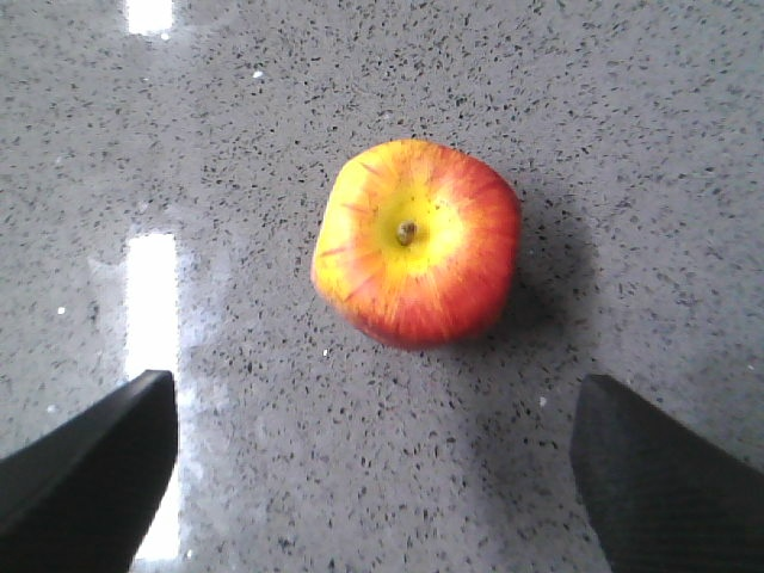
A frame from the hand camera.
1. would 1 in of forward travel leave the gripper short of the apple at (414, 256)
yes
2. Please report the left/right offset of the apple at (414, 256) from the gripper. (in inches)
0.4 to the right
